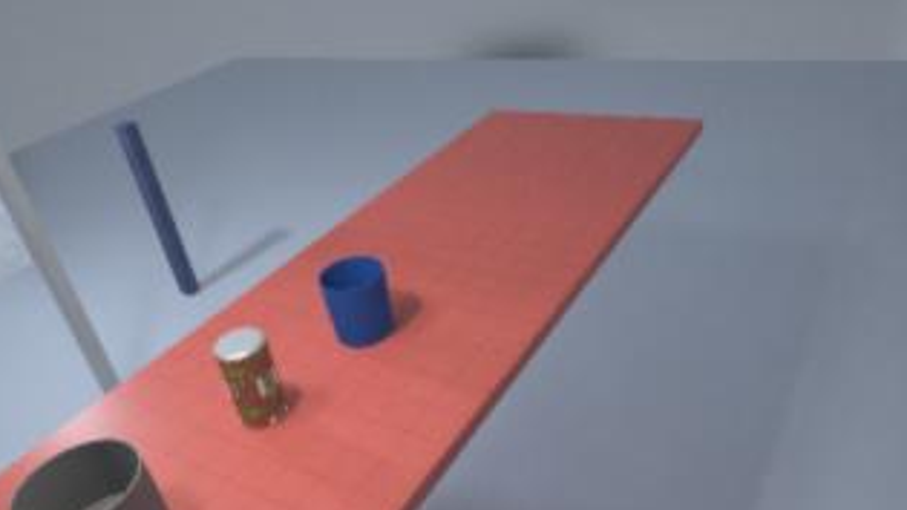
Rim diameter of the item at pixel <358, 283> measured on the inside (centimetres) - 9.5 centimetres
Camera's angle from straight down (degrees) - 61°
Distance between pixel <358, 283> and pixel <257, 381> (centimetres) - 26.5 centimetres
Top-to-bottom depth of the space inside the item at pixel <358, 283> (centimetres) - 10.1 centimetres
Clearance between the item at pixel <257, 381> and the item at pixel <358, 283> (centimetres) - 12.8 centimetres
